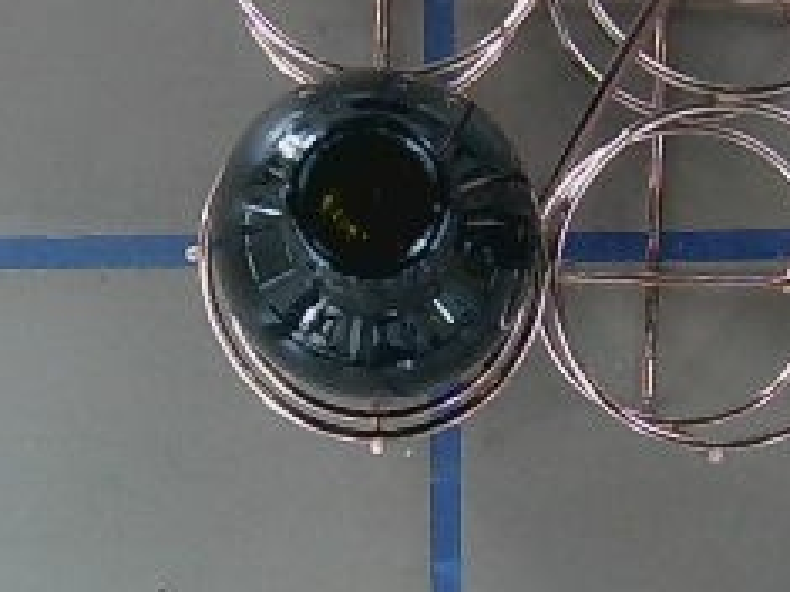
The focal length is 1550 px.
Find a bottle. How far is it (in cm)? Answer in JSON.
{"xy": [368, 223], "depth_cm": 24.2}
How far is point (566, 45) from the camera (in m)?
0.475
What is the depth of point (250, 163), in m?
0.330
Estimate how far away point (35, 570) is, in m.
0.503
